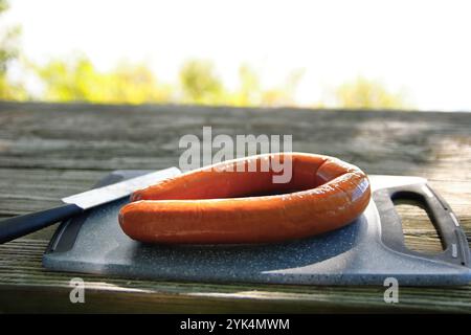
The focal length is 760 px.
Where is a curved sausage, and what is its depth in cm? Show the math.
Pixel: (247, 201)
Edge pixels: (119, 218), (368, 188)
Span in pixels = √((368 − 119)² + (218 − 188)²) = 251 px
Physical span ≈ 20.8 cm
Depth = focal length × physical span ÷ span in pixels = 760 × 20.8 ÷ 251 = 63.0 cm
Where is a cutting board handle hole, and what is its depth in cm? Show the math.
Pixel: (418, 226)
Edge pixels: (399, 197), (434, 252)
Span in pixels = √((434 − 399)² + (252 − 197)²) = 65 px
Physical span ≈ 6.0 cm
Depth = focal length × physical span ÷ span in pixels = 760 × 6.0 ÷ 65 = 70.2 cm
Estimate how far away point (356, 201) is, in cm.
64.7
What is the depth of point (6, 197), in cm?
78.0
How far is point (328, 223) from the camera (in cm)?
63.5
